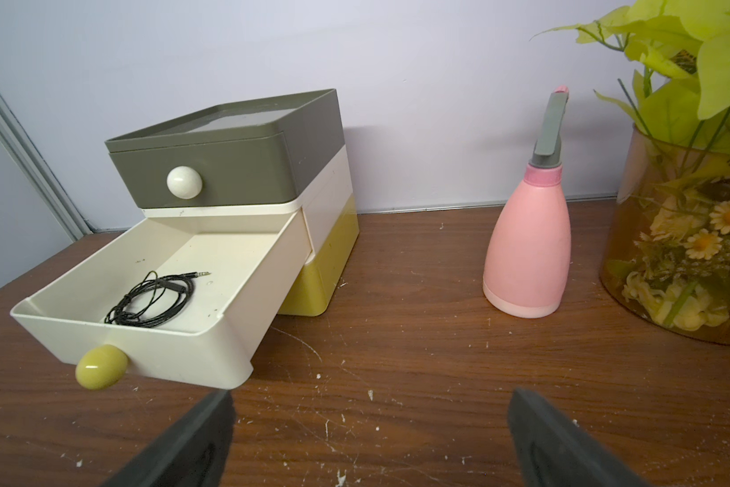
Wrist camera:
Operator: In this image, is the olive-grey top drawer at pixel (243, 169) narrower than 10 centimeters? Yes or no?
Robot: yes
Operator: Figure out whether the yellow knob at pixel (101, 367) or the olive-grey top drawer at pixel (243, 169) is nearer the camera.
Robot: the yellow knob
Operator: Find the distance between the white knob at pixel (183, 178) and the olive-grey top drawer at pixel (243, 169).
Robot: 5.9 centimeters
